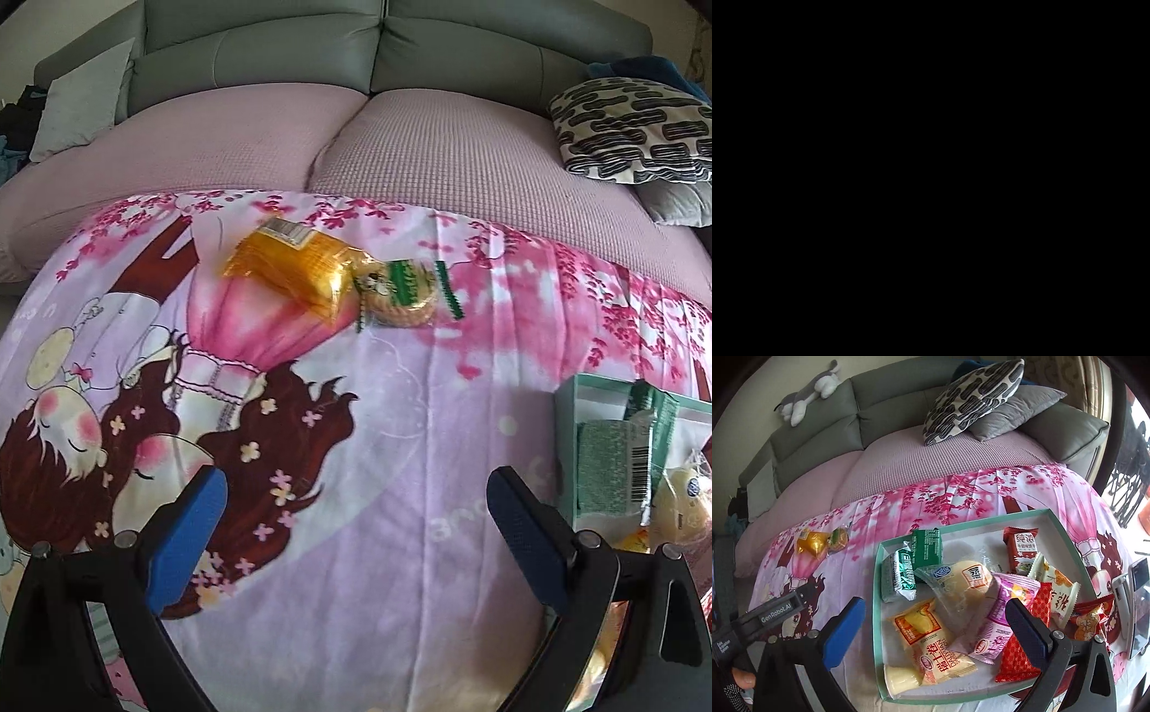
Say the depth of the green packet @ (898, 578). I need it in cm. Leave out the unit.

19.2

Could you figure out which of the yellow packet @ (931, 641) and the red packet @ (1021, 551) is farther away?

red packet

What's the straight distance from the orange packet @ (812, 543) over to the yellow packet @ (931, 641) (cm)? Leave out the unit.

31.1

